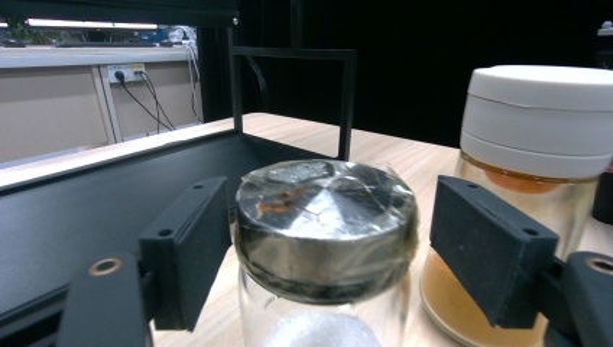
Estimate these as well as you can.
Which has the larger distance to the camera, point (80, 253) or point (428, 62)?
point (428, 62)
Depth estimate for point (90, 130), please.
around 133.6 cm
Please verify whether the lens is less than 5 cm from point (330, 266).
no
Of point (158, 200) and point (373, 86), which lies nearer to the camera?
point (158, 200)
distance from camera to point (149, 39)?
around 167.0 cm
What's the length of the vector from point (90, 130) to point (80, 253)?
around 134.1 cm
